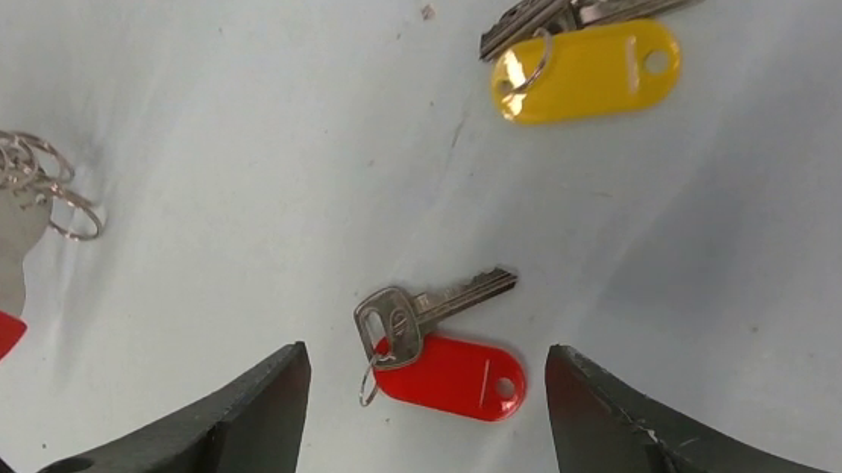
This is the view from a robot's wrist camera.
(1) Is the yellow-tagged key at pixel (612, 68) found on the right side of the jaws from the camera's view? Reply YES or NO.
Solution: YES.
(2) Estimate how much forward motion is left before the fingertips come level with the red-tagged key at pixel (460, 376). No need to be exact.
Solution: 1 centimeter.
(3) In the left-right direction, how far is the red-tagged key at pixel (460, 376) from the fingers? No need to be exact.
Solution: 1 centimeter right.
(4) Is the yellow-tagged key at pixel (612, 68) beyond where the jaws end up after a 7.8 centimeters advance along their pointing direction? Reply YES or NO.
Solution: NO.
